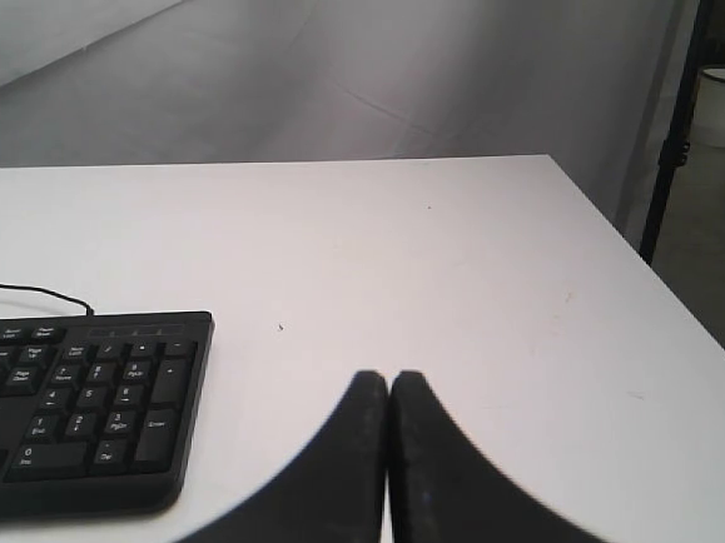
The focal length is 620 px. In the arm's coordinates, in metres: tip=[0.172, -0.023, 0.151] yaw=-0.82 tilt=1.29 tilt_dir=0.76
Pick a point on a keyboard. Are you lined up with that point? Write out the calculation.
Keyboard: at (90, 397)
Spot straight below the gripper: below the picture
Error right in the picture ≈ -0.155 m
Error up in the picture ≈ 0.155 m
Picture right, in the arm's axes = (cos(yaw), sin(yaw)) = (cos(-0.82), sin(-0.82)) = (0.682, -0.731)
Picture up, in the arm's axes = (-sin(yaw), cos(yaw)) = (0.731, 0.682)
Move = error right · picture right + error up · picture up = -0.155 · (0.682, -0.731) + 0.155 · (0.731, 0.682) = (0.008, 0.219) m
New position = tip + move = (0.172, -0.023) + (0.008, 0.219) = (0.180, 0.196) m
Distance to move = √(0.008² + 0.219²) = 0.219 m
Lined up (within 0.02 m)? 0.219 ≥ 0.02, so no
